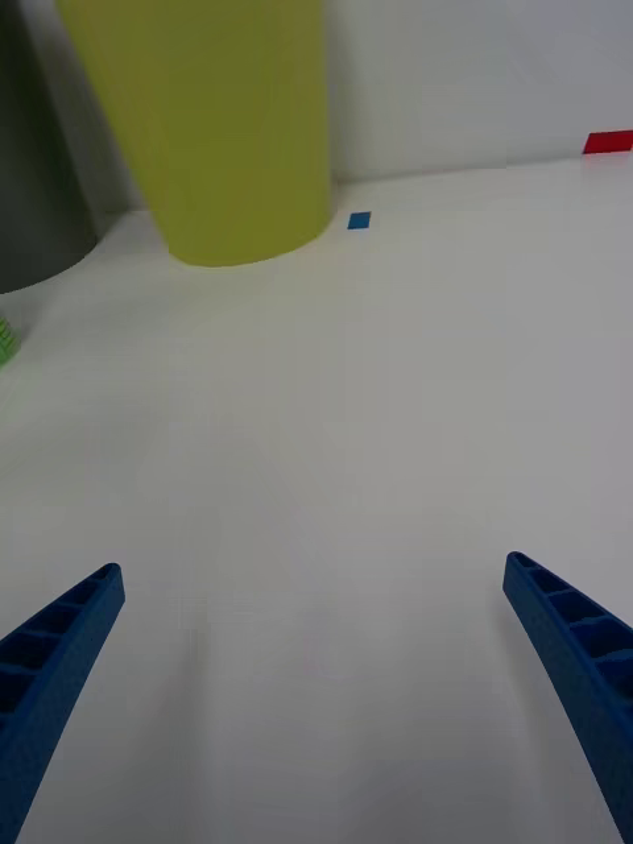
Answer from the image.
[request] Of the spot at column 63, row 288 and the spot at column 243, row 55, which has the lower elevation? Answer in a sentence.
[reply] It's the spot at column 63, row 288.
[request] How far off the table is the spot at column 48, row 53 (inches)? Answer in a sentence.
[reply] Its height is 6.0 inches.
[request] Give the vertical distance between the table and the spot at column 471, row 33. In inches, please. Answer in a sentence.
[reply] Its height is 4.5 inches.
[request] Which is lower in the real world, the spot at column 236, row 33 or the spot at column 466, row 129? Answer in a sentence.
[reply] The spot at column 466, row 129 is lower.
